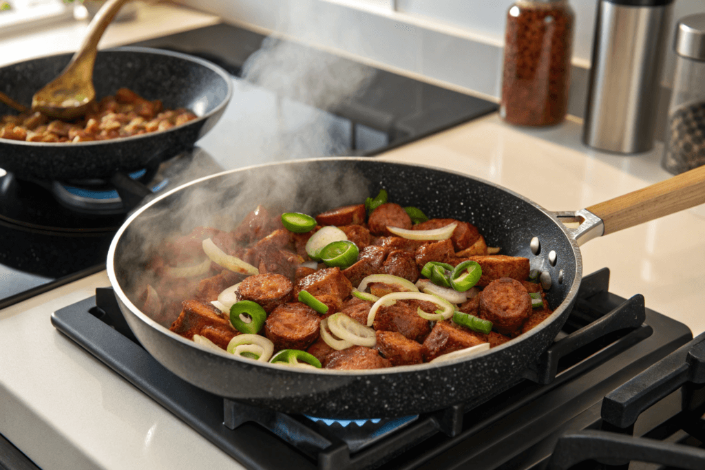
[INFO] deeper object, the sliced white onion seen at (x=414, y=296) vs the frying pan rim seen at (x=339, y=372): The sliced white onion.
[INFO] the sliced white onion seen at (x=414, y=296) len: 5.0 cm.
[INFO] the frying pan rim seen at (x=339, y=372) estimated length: 26.1 cm.
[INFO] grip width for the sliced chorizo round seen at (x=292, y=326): 3.3 cm.
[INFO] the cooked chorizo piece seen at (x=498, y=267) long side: 5.2 cm.
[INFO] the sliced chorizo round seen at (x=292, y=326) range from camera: 64.9 cm.
